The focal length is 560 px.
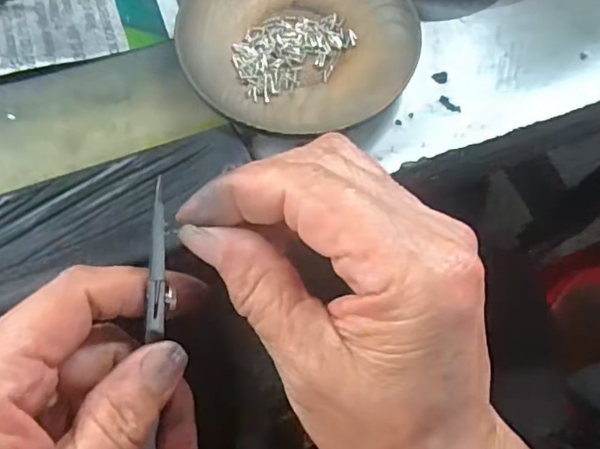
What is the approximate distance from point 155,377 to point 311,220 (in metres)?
0.068

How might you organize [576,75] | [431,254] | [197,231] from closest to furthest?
[431,254], [197,231], [576,75]

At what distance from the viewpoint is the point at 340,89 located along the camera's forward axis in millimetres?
265

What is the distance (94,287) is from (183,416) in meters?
0.052

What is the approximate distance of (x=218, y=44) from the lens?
0.267 meters

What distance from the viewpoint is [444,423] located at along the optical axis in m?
0.150

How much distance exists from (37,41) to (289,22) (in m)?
0.127

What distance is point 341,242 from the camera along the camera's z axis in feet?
0.463

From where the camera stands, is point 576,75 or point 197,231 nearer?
point 197,231

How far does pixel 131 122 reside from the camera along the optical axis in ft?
0.840

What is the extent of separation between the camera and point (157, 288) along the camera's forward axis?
0.555ft

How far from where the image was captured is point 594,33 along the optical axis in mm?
304

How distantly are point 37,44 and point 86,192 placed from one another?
9.2 cm

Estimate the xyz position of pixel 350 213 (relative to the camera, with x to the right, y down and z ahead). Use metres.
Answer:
(0.012, -0.003, 0.141)

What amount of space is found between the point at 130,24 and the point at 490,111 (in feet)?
0.606

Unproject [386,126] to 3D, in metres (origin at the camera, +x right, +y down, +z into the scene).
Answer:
(0.040, -0.047, 0.269)

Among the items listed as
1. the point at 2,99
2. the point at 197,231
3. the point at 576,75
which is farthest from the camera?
the point at 576,75

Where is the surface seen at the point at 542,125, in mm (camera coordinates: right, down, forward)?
(117, -49, 281)

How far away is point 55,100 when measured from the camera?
256 mm

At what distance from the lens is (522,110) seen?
28.0cm

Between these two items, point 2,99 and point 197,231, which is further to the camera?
point 2,99

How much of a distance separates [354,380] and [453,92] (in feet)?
0.591
